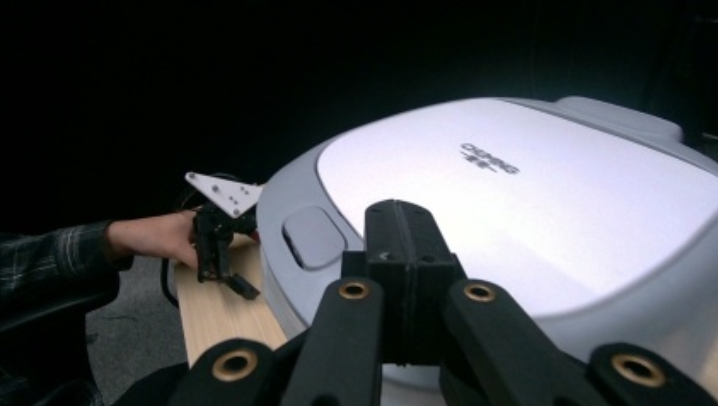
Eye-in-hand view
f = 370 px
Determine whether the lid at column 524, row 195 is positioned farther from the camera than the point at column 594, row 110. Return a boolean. false
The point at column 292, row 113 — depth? around 880 millimetres
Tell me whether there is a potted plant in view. No, there isn't.
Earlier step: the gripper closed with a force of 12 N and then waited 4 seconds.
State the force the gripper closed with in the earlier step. The gripper closed with a force of 12 N.
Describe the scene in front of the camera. A black gripper with brass-coloured fittings reaches in from the bottom of the view, in front of a large rounded white and grey appliance on a light wooden surface. On the left, a person in a dark plaid sleeve has a hand on another black mechanical device with a white triangular plate. The background is very dark.
